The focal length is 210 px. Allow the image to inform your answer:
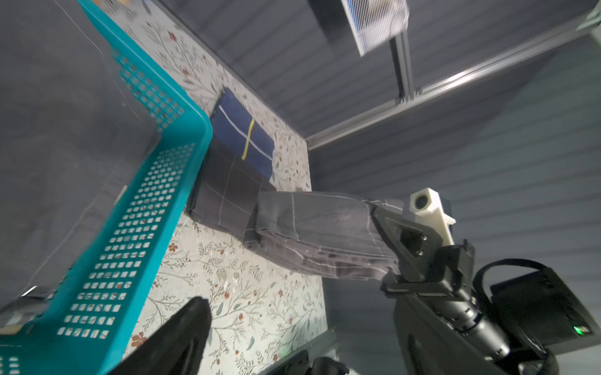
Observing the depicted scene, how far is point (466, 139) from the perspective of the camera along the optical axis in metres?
0.698

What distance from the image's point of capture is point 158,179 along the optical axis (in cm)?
31.6

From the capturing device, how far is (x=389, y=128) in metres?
0.848

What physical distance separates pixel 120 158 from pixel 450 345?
0.352 meters

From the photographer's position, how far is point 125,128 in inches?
11.08

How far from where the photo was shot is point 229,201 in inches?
18.14

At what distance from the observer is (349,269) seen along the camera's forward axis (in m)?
0.204

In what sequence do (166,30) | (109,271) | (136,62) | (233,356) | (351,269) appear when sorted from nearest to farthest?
1. (351,269)
2. (109,271)
3. (136,62)
4. (233,356)
5. (166,30)

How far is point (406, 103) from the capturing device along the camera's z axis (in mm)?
817

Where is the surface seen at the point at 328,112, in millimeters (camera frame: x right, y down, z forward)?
(119, -291, 866)

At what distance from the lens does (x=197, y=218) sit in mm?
385

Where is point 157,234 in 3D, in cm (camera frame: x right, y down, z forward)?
(-17.1, 5.3, 25.3)

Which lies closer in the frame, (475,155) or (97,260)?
(97,260)

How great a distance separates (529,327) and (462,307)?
5.9 centimetres

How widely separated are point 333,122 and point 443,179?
46.9cm

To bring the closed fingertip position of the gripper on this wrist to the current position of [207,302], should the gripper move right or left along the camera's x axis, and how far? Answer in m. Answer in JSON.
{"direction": "left", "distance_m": 0.043}

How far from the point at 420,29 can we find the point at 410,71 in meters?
0.128

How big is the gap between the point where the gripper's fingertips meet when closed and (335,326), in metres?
0.792

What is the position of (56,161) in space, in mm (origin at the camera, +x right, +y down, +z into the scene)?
(-242, -24, 208)

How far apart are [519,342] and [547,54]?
859 millimetres

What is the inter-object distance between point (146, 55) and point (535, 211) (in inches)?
36.44

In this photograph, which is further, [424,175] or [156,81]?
[424,175]

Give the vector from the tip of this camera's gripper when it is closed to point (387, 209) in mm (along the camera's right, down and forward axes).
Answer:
(99, -27, 145)

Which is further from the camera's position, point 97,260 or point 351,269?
point 97,260

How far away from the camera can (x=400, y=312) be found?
3.52 inches

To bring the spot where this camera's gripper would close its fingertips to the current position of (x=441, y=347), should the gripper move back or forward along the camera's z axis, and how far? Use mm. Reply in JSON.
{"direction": "back", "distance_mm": 31}

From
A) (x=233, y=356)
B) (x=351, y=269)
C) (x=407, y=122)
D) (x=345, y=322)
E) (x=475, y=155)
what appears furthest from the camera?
(x=407, y=122)
